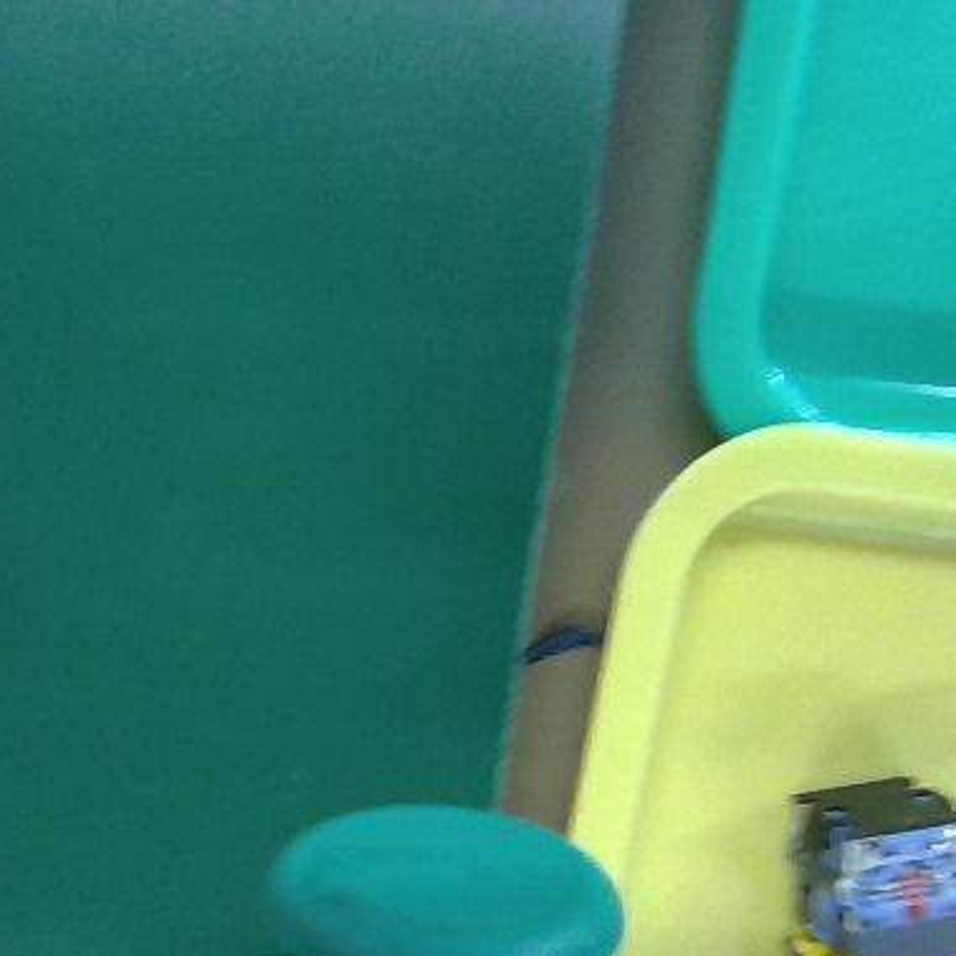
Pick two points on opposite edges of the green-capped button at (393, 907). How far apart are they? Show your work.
Actual size ≈ 4.1 cm
Edge pixels: (269, 907), (620, 907)
Size in the image = 620 − 269 = 351 px
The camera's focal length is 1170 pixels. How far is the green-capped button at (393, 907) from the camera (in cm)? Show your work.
Depth = focal length × actual size ÷ size in the image = 1170 × 4.1 ÷ 351 = 13.7 cm
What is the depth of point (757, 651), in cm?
29.0
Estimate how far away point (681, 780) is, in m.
0.296
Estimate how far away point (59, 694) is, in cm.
20.2
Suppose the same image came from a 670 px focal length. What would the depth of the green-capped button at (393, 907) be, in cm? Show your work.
Depth = focal length × actual size ÷ size in the image = 670 × 4.1 ÷ 351 = 7.8 cm
